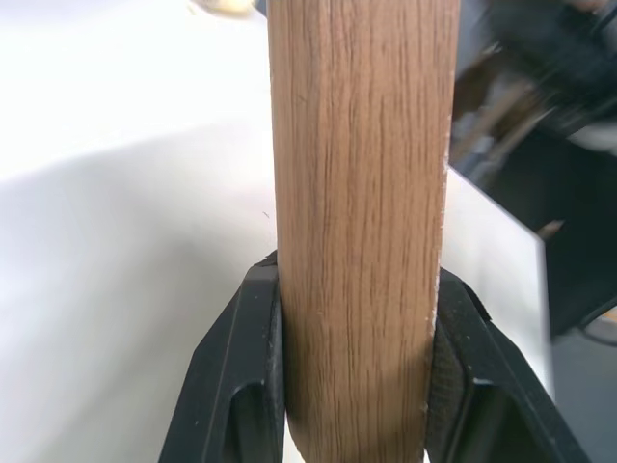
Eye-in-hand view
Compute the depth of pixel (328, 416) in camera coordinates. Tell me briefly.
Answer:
From the viewpoint of this photo, pixel (328, 416) is 0.069 metres away.
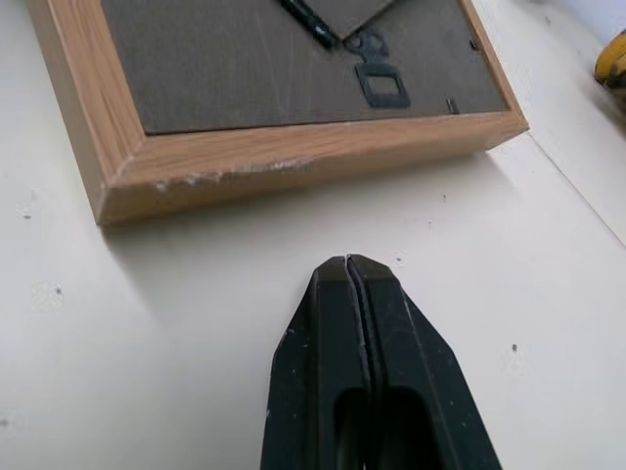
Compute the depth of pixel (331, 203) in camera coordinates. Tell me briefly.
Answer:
From the viewpoint of this photo, pixel (331, 203) is 0.120 metres away.
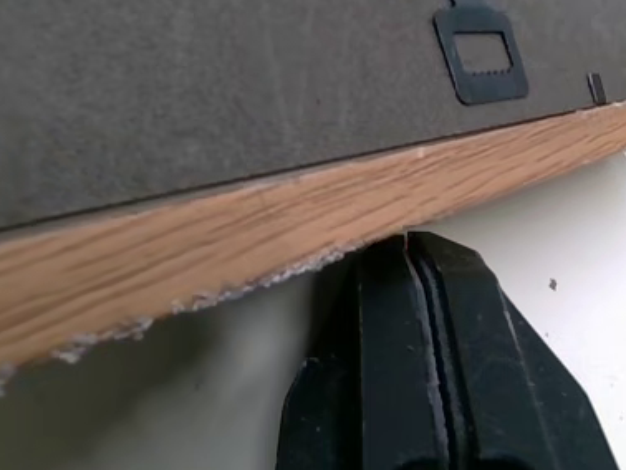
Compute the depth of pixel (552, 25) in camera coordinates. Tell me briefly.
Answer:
From the viewpoint of this photo, pixel (552, 25) is 0.125 metres away.
